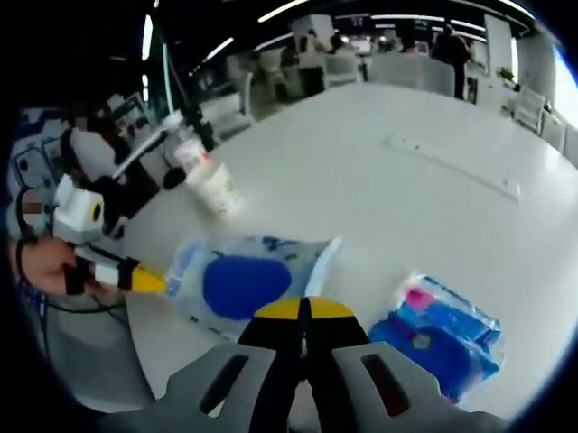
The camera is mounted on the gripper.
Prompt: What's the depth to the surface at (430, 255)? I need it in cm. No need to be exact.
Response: 17

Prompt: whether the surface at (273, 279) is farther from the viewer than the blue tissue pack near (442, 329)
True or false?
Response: true

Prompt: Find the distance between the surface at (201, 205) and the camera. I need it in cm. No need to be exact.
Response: 33

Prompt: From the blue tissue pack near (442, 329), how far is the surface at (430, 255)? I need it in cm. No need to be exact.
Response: 9

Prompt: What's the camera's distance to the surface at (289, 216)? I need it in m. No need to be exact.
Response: 0.26

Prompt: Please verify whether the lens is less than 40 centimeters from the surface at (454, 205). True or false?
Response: true

